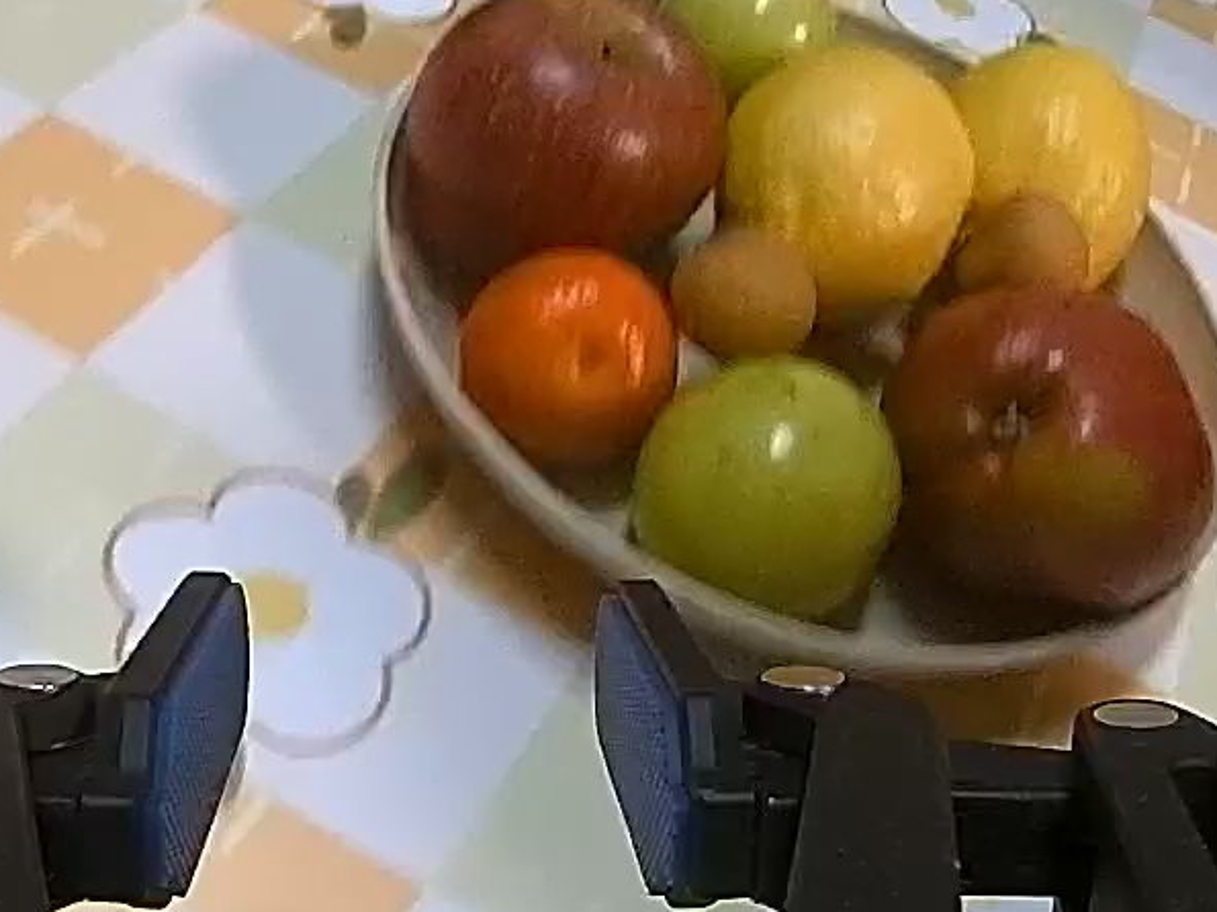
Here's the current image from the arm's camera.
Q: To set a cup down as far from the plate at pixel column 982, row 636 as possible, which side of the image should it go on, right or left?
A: Left.
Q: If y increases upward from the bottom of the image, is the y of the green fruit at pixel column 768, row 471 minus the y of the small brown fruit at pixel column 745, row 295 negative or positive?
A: Negative.
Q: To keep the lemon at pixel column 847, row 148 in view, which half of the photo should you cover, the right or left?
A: Left.
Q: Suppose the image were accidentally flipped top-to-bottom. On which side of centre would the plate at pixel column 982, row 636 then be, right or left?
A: Right.
